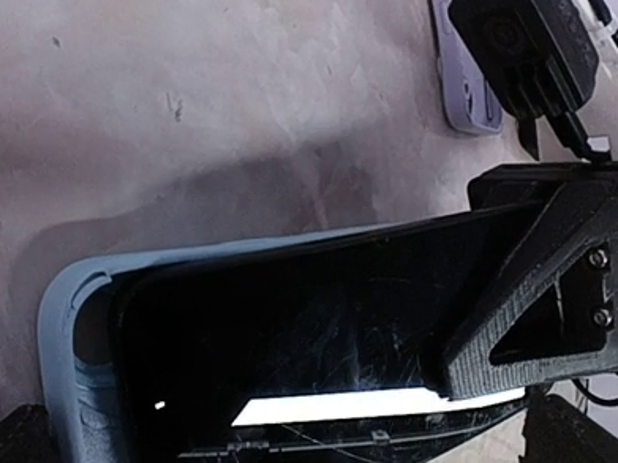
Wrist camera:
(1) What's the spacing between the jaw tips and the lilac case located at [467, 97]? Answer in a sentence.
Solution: I'd put it at 0.238 metres.
